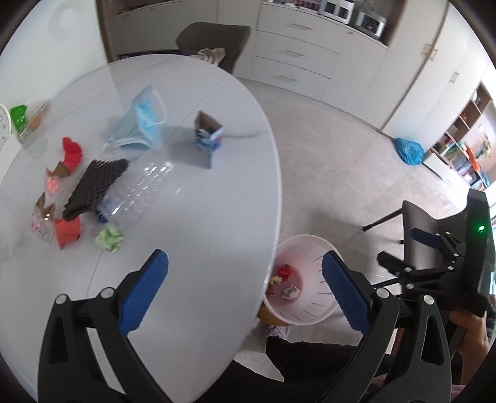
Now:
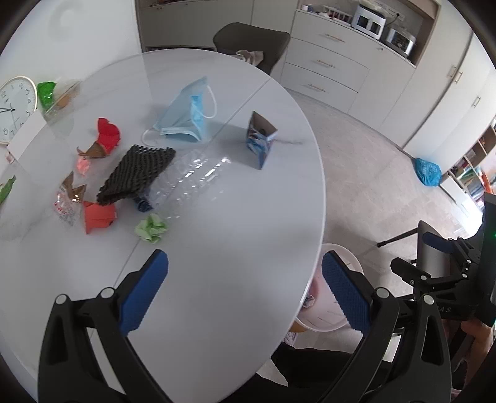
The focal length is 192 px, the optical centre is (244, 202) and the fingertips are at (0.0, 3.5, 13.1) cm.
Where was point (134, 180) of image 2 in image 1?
[89, 195]
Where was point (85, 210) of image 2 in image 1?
[56, 227]
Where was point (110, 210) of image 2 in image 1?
[76, 225]
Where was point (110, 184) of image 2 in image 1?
[72, 201]
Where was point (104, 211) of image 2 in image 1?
[72, 226]
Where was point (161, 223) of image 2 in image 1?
[117, 232]
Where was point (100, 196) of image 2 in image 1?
[65, 212]
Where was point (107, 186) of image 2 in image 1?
[69, 203]
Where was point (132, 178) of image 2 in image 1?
[87, 193]
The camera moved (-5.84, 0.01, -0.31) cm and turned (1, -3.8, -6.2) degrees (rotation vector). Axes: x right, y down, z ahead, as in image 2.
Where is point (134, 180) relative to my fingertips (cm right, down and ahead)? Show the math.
In image 1: (89, 195)
Lens distortion: too large to triangulate
Depth by eye ≈ 22.1 cm
Right of the camera ≈ -14.4 cm
Down from the camera ≈ -2.8 cm
From the fingertips = (right, down, depth) - fingertips = (-14.4, -2.8, 22.1) - (0.0, 3.5, 13.1) = (-14.4, -6.3, 9.0) cm
Would closing now pinch that exact spot? no
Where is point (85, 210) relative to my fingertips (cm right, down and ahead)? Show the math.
In image 1: (56, 227)
Lens distortion: too large to triangulate
Depth by eye ≈ 22.4 cm
Right of the camera ≈ -25.2 cm
Down from the camera ≈ 1.4 cm
From the fingertips = (right, down, depth) - fingertips = (-25.2, 1.4, 22.4) - (0.0, 3.5, 13.1) = (-25.2, -2.1, 9.3) cm
Would closing now pinch that exact spot? no
